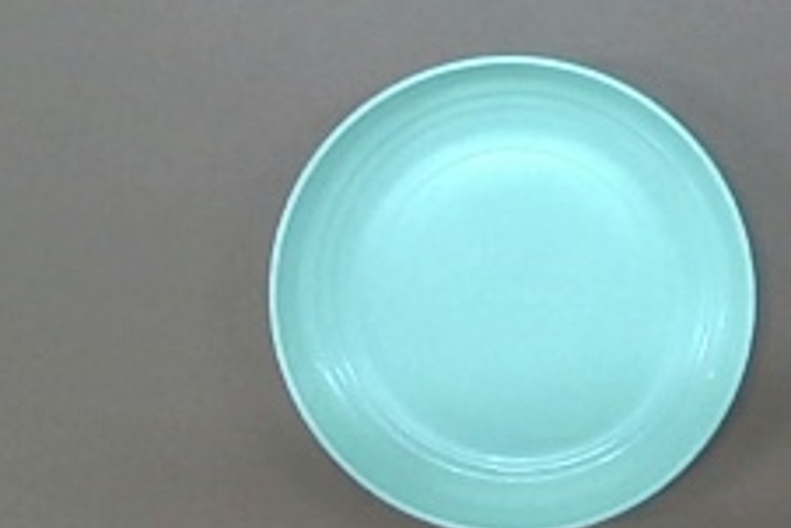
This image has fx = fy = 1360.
Operator: How wide should I open the fingers to get around the green plate at (x=516, y=260) (centimetres)?
Robot: The span of the green plate at (x=516, y=260) from edge to edge is 19.7 cm.
Operator: Camera-to-green plate at (x=516, y=260) range (centimetres)?
Robot: In this image, the depth of the green plate at (x=516, y=260) is roughly 57.0 cm.
